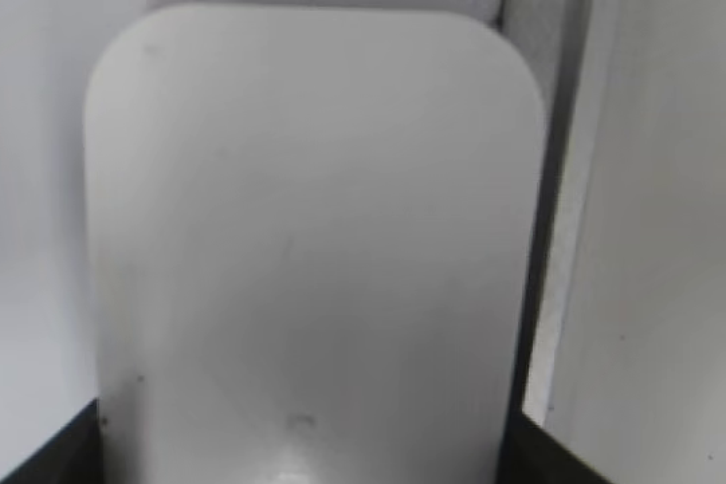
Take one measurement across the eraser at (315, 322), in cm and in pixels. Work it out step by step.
Actual size ≈ 5.9 cm
Edge pixels: (99, 322), (518, 322)
Size in the image = 518 - 99 = 419 px
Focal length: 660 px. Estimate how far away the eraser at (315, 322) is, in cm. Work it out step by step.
Depth = focal length · actual size / size in the image = 660 · 5.9 / 419 = 9.3 cm
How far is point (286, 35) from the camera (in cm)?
8.1
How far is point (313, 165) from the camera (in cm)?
8.5
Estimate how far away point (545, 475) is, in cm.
8.7
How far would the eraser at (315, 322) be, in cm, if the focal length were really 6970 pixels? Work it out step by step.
Depth = focal length · actual size / size in the image = 6970 · 5.9 / 419 = 98.1 cm
